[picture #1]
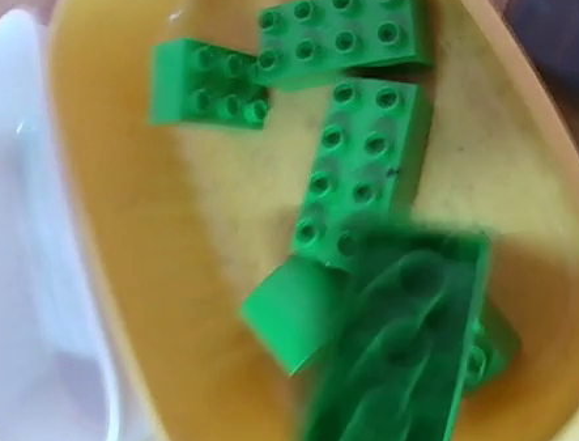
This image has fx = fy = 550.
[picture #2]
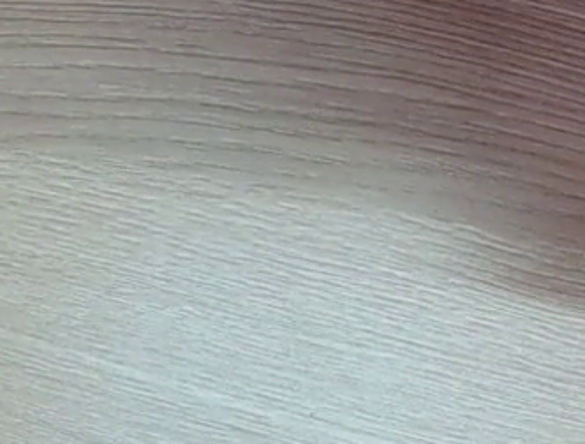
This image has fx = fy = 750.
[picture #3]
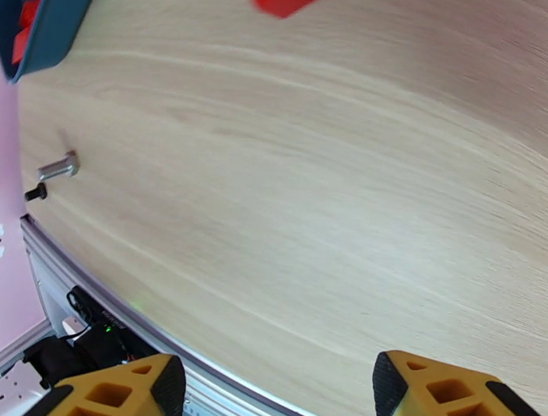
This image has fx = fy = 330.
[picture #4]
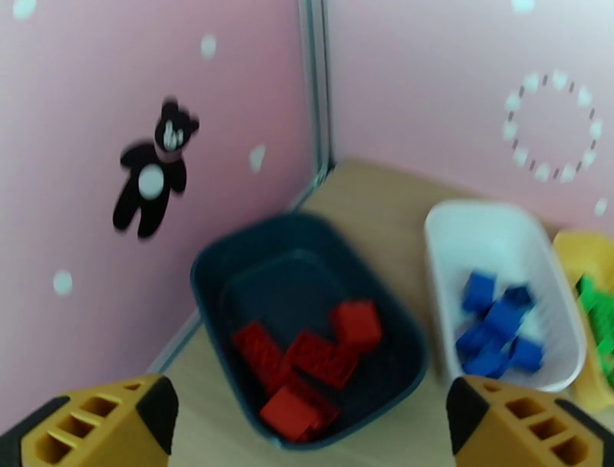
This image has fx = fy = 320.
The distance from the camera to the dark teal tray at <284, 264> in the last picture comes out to three hundred ninety-nine millimetres.
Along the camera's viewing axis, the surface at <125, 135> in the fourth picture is two hundred fifty millimetres out.
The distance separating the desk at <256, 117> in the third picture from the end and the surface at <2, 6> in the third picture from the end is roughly sixty millimetres.
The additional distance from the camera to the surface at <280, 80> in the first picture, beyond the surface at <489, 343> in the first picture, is forty-four millimetres.
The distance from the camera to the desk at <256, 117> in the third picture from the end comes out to one hundred thirty-eight millimetres.
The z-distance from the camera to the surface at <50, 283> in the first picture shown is three hundred thirty-seven millimetres.
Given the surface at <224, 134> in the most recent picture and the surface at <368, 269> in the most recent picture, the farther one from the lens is the surface at <224, 134> in the most recent picture.
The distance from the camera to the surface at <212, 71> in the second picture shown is one hundred thirty-seven millimetres.
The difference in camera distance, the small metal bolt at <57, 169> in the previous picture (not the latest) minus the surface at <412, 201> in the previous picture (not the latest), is one hundred fourteen millimetres.
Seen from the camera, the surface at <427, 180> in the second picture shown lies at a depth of one hundred thirty-three millimetres.
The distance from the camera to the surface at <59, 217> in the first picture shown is three hundred twenty-nine millimetres.
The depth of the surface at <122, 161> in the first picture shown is two hundred twenty-eight millimetres.
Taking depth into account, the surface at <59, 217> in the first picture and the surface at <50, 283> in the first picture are forty-four millimetres apart.
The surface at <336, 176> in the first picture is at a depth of one hundred eighty-four millimetres.
